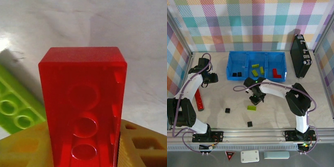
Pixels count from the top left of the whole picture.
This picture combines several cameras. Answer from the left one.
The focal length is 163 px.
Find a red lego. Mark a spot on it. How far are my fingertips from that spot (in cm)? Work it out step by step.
Where the fingertips would meet: pixel (85, 129), depth ≈ 9.3 cm
Red lego: pixel (82, 92), depth ≈ 6.3 cm
Forward = object depth − fingertip depth = 6.3 − 9.3 = -3.0 cm
Right of the fingertips ≈ -0.1 cm
Down from the fingertips ≈ -2.6 cm
Total distance = √(forward² + right² + down²) = √((-3.0)² + (-0.1)² + (-2.6)²) = 4.0 cm
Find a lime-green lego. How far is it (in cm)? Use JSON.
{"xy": [2, 101], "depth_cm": 11.0}
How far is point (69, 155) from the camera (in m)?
0.08
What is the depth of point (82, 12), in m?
0.10
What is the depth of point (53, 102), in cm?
6.5
